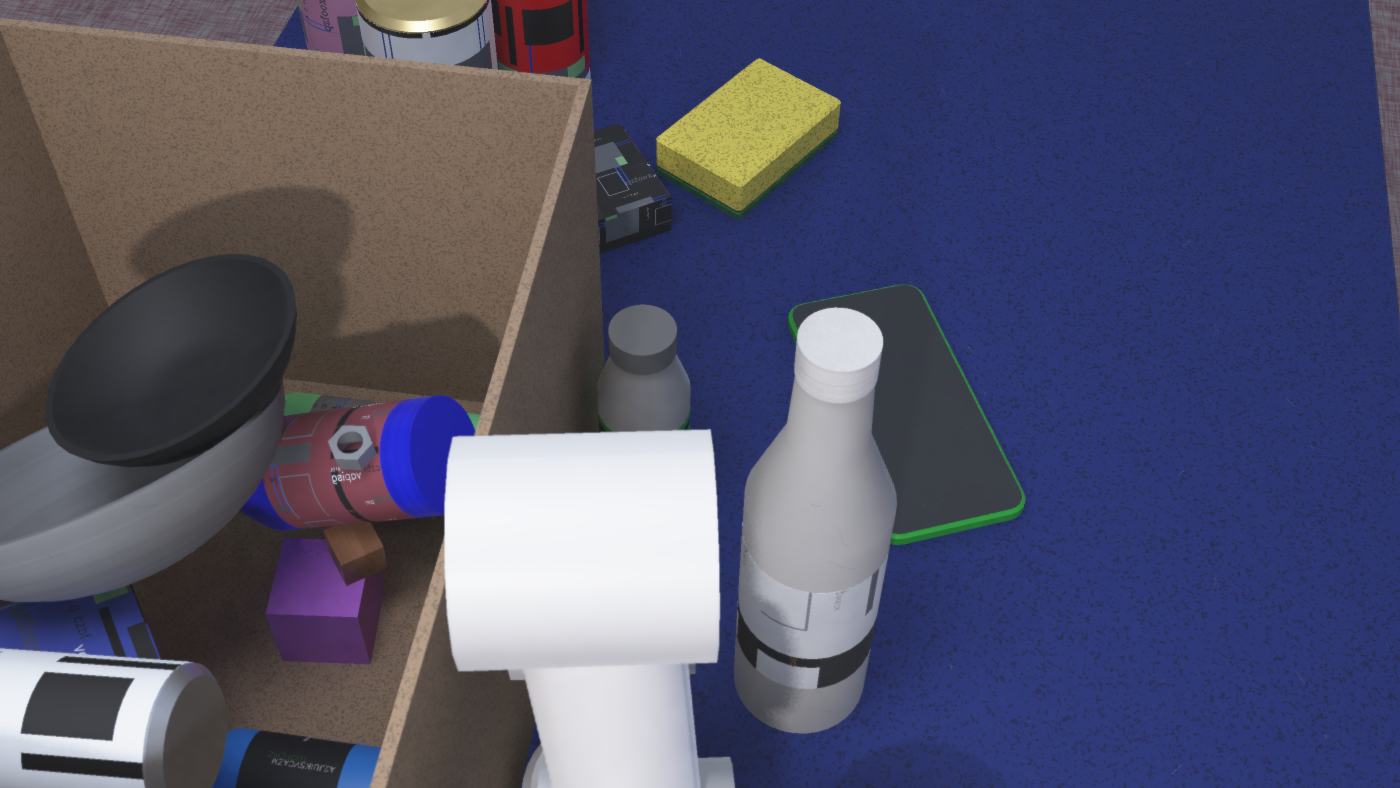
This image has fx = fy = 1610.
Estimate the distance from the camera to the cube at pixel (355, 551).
27.6 inches
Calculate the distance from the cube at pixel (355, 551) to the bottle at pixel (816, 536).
8.5 inches
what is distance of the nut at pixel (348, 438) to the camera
26.0 inches
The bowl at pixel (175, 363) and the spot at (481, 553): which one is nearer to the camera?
the spot at (481, 553)
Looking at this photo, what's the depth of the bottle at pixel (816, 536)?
23.9 inches
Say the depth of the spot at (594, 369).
30.4 inches
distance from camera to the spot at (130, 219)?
30.2 inches
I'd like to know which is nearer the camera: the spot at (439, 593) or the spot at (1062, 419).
the spot at (439, 593)
